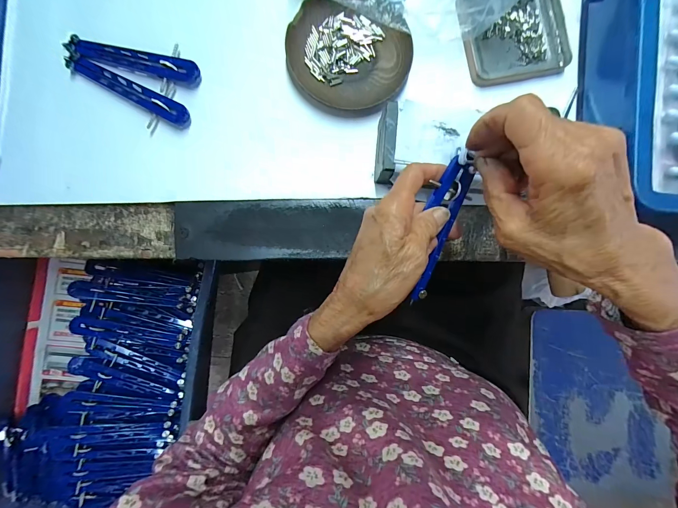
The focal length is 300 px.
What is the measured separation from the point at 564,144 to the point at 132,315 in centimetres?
46.0

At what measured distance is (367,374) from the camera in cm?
26.1

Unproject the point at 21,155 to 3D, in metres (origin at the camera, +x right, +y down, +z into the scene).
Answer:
(-0.293, -0.091, 0.277)

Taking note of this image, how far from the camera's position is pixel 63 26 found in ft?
0.951

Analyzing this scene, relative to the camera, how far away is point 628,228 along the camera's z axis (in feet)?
0.510

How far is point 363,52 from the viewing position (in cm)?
28.7

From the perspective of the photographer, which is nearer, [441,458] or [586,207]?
[586,207]

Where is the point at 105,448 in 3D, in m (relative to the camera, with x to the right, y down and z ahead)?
(-0.296, 0.246, 0.379)

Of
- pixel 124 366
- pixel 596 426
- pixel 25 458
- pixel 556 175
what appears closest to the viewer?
pixel 556 175

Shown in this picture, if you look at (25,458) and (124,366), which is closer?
(124,366)

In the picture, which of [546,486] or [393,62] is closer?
[546,486]

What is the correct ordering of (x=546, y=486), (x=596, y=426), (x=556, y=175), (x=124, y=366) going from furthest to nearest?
(x=596, y=426) > (x=124, y=366) > (x=546, y=486) > (x=556, y=175)

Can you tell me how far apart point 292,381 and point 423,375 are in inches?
4.94

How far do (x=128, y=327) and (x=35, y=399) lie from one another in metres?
0.251

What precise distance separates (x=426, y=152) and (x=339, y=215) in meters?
0.090

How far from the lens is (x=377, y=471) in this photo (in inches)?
7.05

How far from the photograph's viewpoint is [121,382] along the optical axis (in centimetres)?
38.6

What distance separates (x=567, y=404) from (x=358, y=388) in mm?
946

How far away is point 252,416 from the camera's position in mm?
211

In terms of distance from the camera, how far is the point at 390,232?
185 mm

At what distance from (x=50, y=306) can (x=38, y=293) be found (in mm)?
34

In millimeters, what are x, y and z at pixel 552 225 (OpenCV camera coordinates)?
(111, -15, 155)

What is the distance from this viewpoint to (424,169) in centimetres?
20.7
